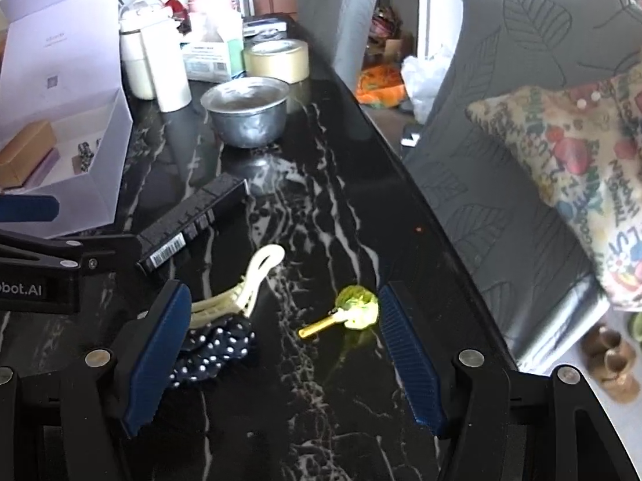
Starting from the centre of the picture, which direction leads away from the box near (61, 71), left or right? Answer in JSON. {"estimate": "right"}
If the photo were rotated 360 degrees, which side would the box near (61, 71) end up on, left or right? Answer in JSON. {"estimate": "left"}
